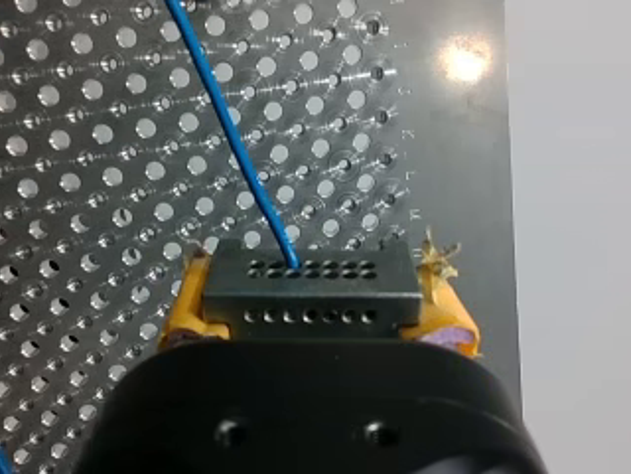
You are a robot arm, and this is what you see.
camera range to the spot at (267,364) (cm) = 8.8
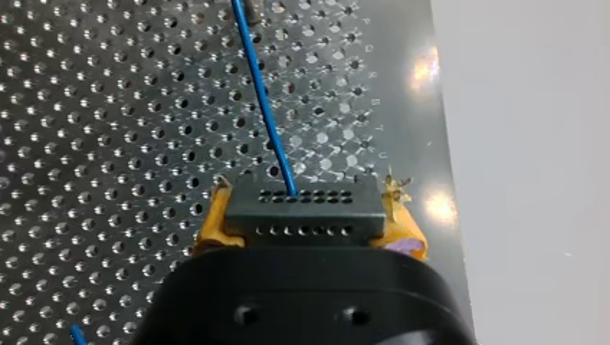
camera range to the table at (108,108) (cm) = 33.8
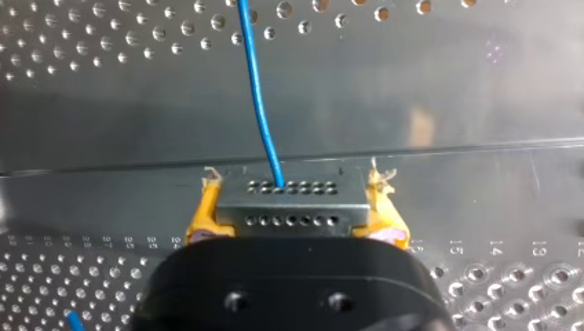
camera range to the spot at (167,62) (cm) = 25.5
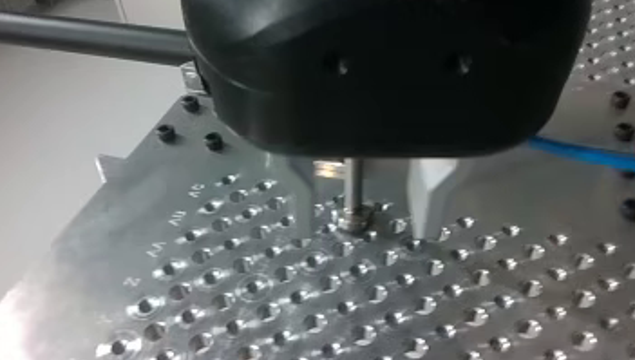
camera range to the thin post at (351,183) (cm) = 24.1
